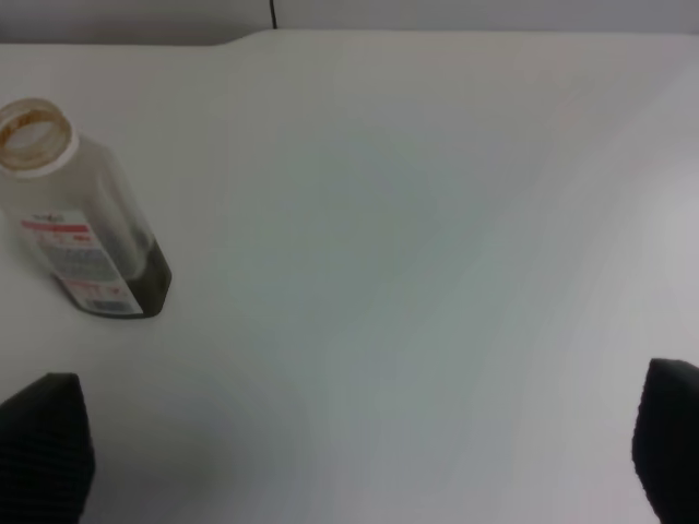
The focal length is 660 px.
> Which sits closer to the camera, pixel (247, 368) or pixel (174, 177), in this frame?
pixel (247, 368)
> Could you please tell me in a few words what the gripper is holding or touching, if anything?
Nothing; the gripper is empty.
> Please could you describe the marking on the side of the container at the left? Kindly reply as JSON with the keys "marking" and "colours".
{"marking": "printed label with a coloured band and small text", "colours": ["white", "red", "grey"]}
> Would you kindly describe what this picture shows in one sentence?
An open, translucent bottle with some dark contents at the bottom stands on the left of a plain white surface, with two black gripper fingers at the lower edges of the view.
